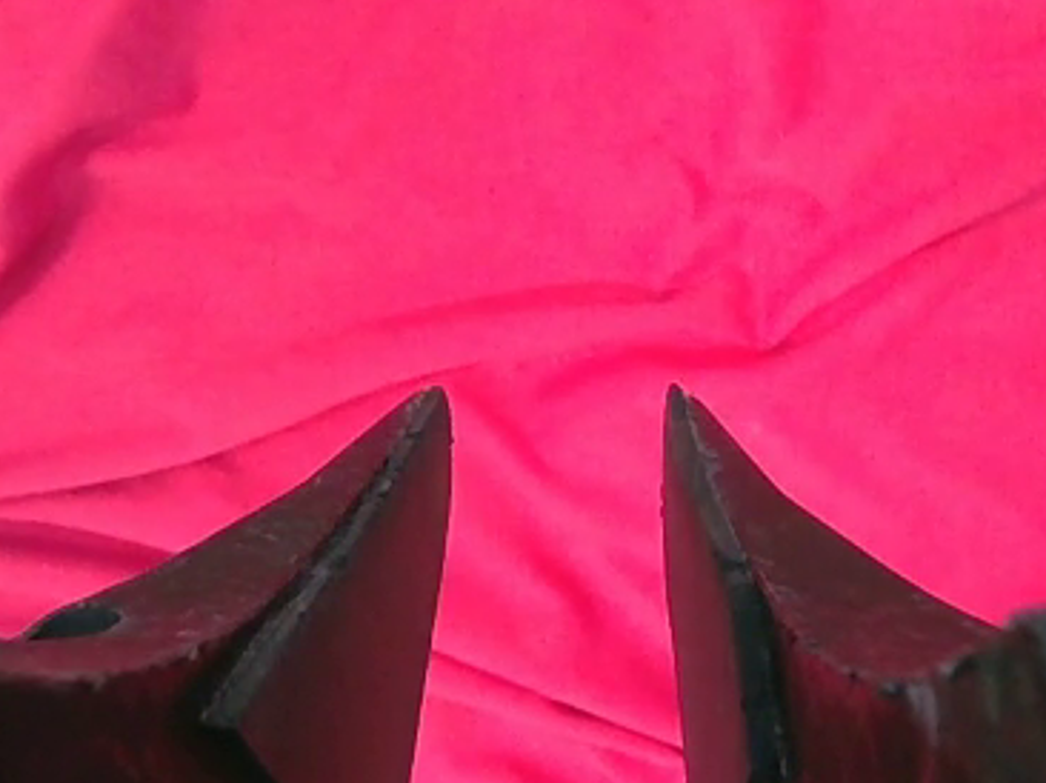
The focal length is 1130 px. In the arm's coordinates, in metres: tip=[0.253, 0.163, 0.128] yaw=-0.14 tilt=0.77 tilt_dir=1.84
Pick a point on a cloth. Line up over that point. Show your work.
Cloth: pixel (998, 118)
Going straight down, the gripper lands at: (754, 278)
Gap right in the image ≈ 0.050 m
Gap up in the image ≈ 0.036 m
Image right, in the arm's axes = (cos(yaw), sin(yaw)) = (cos(-0.14), sin(-0.14)) = (0.990, -0.140)
Image up, in the arm's axes = (-sin(yaw), cos(yaw)) = (0.140, 0.990)
Move = gap right * image right + gap up * image up = 0.050 * (0.990, -0.140) + 0.036 * (0.140, 0.990) = (0.055, 0.029) m
Target = tip + move = (0.253, 0.163) + (0.055, 0.029) = (0.308, 0.192) m
Length of the move = sqrt(0.055^2 + 0.029^2) = 0.062 m
Lined up already (within 0.02 m)? 0.062 >= 0.02, so no
